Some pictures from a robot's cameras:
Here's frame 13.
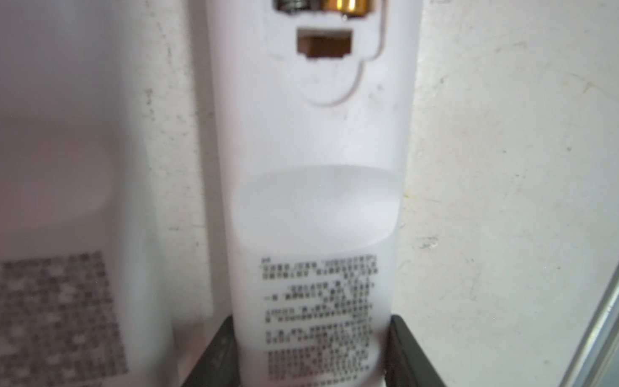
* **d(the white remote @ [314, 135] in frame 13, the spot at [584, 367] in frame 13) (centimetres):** 18.6
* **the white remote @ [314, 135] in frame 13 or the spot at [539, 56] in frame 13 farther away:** spot at [539, 56] in frame 13
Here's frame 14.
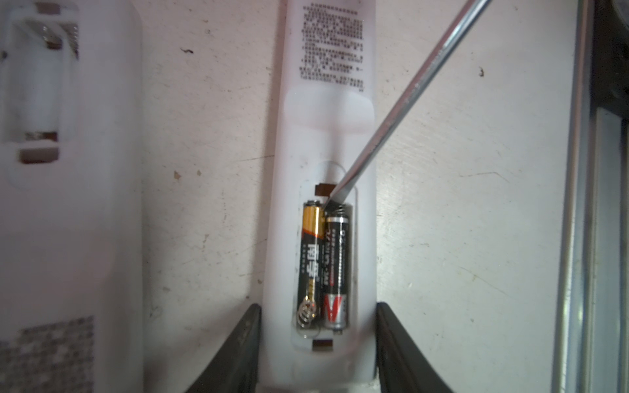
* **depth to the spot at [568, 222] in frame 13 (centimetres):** 11.4
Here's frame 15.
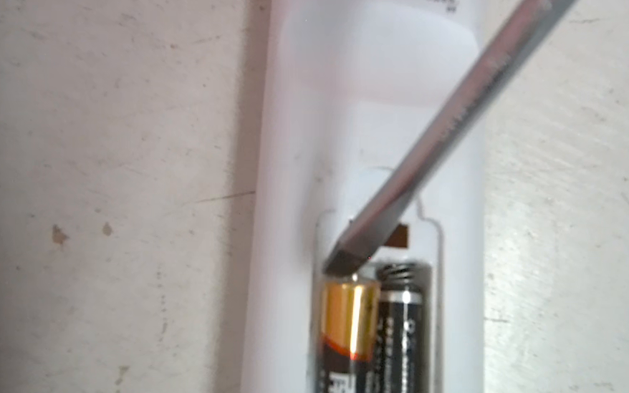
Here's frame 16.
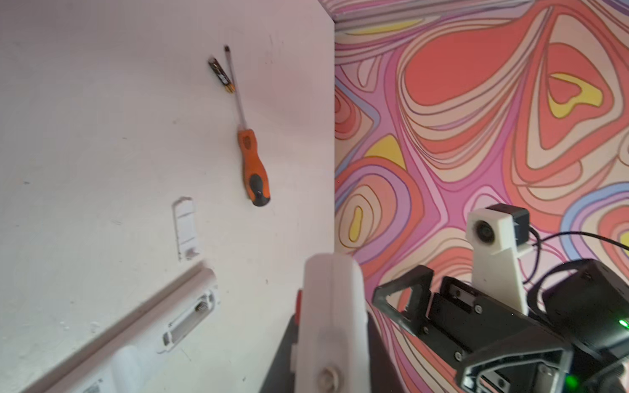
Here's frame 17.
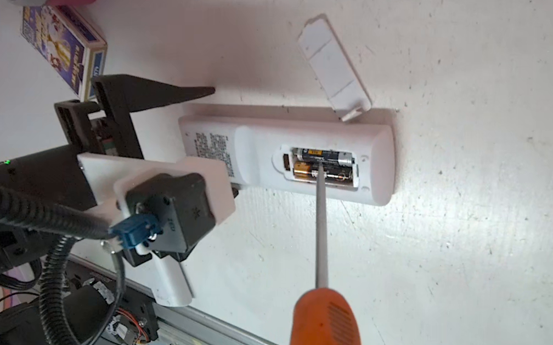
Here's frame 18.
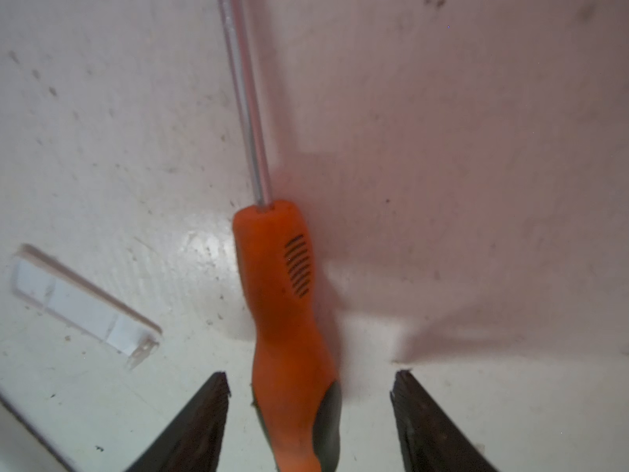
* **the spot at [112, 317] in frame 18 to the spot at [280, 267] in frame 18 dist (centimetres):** 9.1
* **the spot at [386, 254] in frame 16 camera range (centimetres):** 76.2
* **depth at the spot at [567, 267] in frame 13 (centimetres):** 12.3
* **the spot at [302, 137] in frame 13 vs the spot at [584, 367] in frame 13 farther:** spot at [584, 367] in frame 13
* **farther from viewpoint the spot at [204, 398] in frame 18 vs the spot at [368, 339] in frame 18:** spot at [368, 339] in frame 18
